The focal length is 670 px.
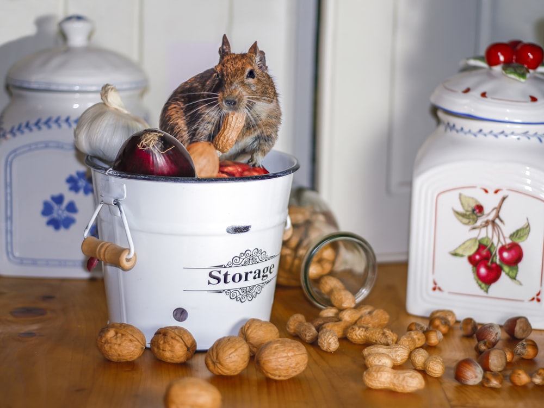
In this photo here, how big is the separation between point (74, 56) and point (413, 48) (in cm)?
47

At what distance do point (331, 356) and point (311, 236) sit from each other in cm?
21

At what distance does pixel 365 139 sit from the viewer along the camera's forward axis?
3.24 feet

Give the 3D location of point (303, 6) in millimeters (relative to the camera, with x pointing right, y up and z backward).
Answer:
(51, 323, -1102)

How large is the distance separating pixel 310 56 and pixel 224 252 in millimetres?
549

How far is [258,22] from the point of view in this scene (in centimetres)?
100

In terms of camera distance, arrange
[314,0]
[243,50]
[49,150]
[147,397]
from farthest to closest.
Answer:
[314,0] > [49,150] > [243,50] > [147,397]

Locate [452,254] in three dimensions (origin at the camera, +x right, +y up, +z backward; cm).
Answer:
(21, -6, -79)

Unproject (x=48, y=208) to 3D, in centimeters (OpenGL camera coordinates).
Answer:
(-29, -1, -88)

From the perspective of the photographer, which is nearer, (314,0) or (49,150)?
(49,150)

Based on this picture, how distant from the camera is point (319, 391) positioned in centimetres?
62

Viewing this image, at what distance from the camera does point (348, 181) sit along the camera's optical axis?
3.26 feet

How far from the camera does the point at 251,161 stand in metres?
0.73

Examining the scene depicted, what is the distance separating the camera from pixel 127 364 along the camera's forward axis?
0.66m

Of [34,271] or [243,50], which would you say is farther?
[34,271]

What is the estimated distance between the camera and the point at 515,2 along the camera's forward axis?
994 millimetres

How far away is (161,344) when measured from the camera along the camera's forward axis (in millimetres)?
652

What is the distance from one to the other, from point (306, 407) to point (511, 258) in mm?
319

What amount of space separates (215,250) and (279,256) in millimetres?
100

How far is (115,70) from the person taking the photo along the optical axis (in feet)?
2.84

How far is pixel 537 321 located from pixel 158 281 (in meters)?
0.44

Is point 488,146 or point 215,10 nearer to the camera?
point 488,146

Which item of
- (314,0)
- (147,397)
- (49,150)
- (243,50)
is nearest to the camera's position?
(147,397)
